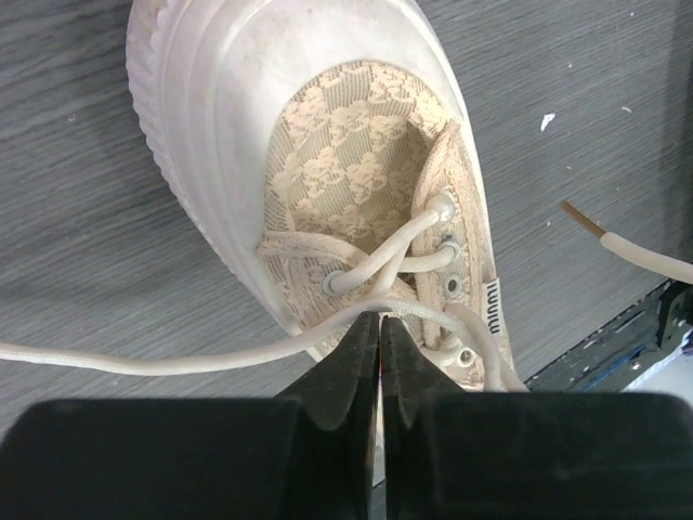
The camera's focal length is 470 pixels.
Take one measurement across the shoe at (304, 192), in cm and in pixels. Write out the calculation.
True span ≈ 9.4 cm
Edges: (187, 212), (477, 164)
Span in the image = √((477 − 187)² + (212 − 164)²) = 294 px
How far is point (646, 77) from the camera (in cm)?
26.0
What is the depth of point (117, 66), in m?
0.13
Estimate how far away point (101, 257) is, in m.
0.15
